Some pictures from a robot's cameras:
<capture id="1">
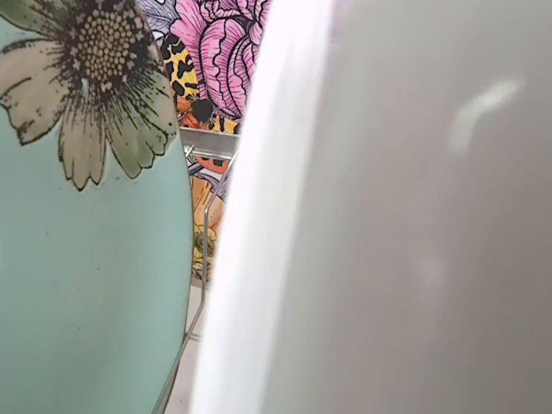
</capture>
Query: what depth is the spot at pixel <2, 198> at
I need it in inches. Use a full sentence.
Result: From the viewpoint of this photo, the spot at pixel <2, 198> is 5.8 in away.
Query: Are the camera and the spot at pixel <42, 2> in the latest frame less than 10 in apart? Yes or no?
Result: yes
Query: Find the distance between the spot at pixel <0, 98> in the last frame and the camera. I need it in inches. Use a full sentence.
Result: The range from the camera to the spot at pixel <0, 98> in the last frame is 5.7 in.
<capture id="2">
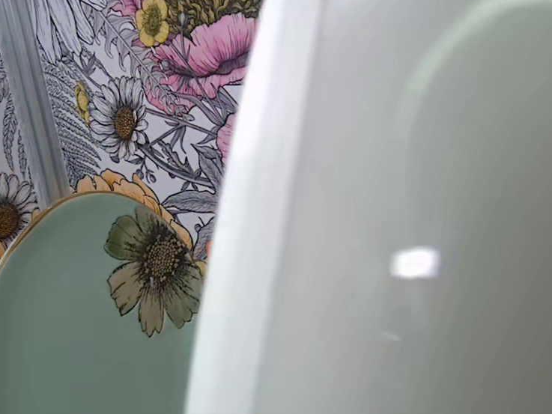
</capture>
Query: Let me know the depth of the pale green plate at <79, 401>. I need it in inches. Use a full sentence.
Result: From the viewpoint of this photo, the pale green plate at <79, 401> is 11.0 in away.
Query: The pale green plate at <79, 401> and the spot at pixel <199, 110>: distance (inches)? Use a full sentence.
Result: The distance separating the pale green plate at <79, 401> and the spot at pixel <199, 110> is roughly 18.2 in.
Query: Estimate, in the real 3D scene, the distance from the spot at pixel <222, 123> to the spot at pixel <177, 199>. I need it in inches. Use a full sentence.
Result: distance from the spot at pixel <222, 123> to the spot at pixel <177, 199> is roughly 5.7 in
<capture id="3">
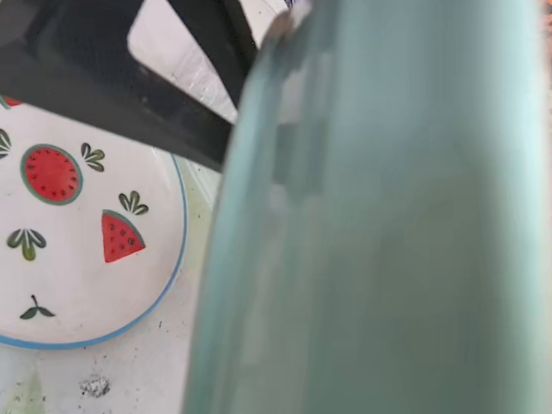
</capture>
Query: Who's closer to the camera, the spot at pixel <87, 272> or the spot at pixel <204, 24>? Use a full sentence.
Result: Checking the spot at pixel <87, 272> against the spot at pixel <204, 24>, the one with less depth is the spot at pixel <204, 24>.
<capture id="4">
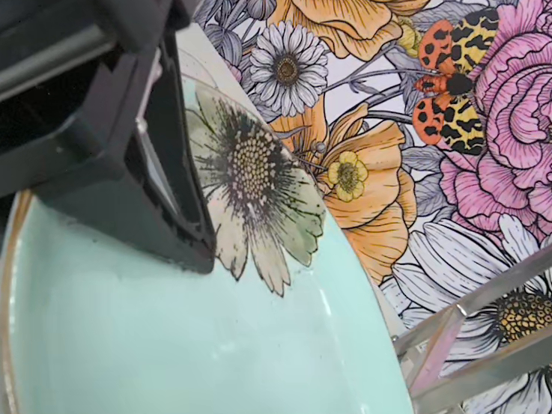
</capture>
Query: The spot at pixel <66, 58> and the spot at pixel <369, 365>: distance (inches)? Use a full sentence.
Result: The Euclidean distance from the spot at pixel <66, 58> to the spot at pixel <369, 365> measures 7.5 in.
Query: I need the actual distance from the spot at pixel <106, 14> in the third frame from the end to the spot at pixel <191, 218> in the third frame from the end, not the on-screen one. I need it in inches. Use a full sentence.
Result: The segment joining the spot at pixel <106, 14> in the third frame from the end and the spot at pixel <191, 218> in the third frame from the end has a length of 11.9 in.
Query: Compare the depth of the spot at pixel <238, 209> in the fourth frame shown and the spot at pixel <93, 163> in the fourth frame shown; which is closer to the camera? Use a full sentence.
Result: Of the two, the spot at pixel <238, 209> in the fourth frame shown and the spot at pixel <93, 163> in the fourth frame shown, the one nearest the camera is the spot at pixel <93, 163> in the fourth frame shown.
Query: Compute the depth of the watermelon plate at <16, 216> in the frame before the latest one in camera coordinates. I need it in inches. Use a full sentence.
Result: The watermelon plate at <16, 216> in the frame before the latest one is at a depth of 10.8 in.
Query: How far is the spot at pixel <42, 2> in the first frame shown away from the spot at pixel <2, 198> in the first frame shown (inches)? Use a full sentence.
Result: The spot at pixel <2, 198> in the first frame shown lies at a distance from the spot at pixel <42, 2> in the first frame shown of about 2.5 in.
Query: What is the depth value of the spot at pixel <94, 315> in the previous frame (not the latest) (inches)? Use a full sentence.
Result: The distance from the camera to the spot at pixel <94, 315> in the previous frame (not the latest) is 11.1 in.
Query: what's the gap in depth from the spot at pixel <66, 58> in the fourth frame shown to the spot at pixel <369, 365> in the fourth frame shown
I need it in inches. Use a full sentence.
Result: Along the viewing axis, the spot at pixel <369, 365> in the fourth frame shown lies beyond the spot at pixel <66, 58> in the fourth frame shown by 6.0 in.
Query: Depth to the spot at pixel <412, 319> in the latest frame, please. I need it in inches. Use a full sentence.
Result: Looking through the camera, the spot at pixel <412, 319> in the latest frame is about 27.8 in away.
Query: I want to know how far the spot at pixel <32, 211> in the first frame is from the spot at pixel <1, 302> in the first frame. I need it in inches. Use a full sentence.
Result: The distance from the spot at pixel <32, 211> in the first frame to the spot at pixel <1, 302> in the first frame is 1.1 in.
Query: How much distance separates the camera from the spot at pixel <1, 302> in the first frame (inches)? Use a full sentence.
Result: The distance from the camera to the spot at pixel <1, 302> in the first frame is 5.7 in.
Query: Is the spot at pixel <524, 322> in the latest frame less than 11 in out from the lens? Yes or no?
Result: no
